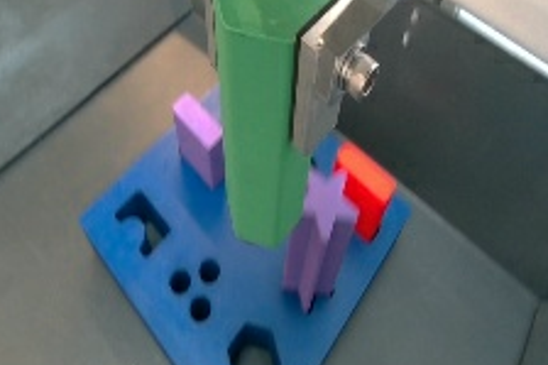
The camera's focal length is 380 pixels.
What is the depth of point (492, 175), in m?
0.37
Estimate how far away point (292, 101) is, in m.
0.13
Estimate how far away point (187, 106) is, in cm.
35.9
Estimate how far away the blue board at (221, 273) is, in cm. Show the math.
True size: about 23.9 cm
Opposite edges: (98, 199), (333, 341)
Apparent size = sqrt((333 - 98)^2 + (341 - 199)^2) = 275 px
Distance = focal length * true size / apparent size = 380 * 23.9 / 275 = 33.0 cm
